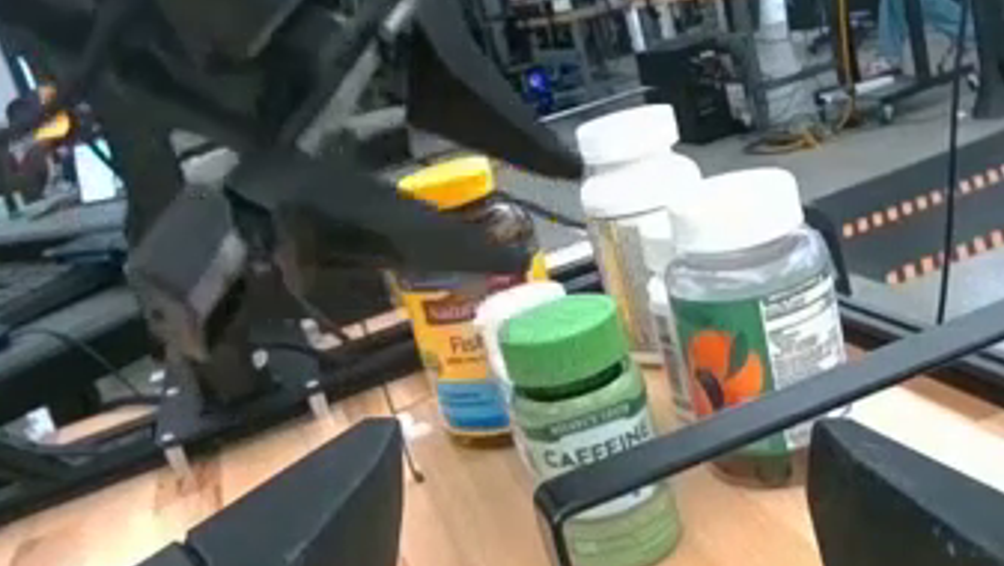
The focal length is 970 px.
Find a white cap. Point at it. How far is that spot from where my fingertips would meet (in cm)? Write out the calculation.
Where the fingertips would meet: pixel (622, 450), depth ~ 10.9 cm
White cap: pixel (743, 210), depth ~ 36.5 cm
Forward = object depth - fingertip depth = 36.5 - 10.9 = 25.6 cm
Right of the fingertips ~ 7.1 cm
Down from the fingertips ~ -4.7 cm
Total distance = sqrt(forward**2 + right**2 + down**2) = sqrt(25.6**2 + 7.1**2 + (-4.7)**2) = 27.0 cm
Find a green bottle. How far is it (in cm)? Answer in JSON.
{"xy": [582, 415], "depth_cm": 36.3}
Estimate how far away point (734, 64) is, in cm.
434.7
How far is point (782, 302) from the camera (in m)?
0.362
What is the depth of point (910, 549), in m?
0.084
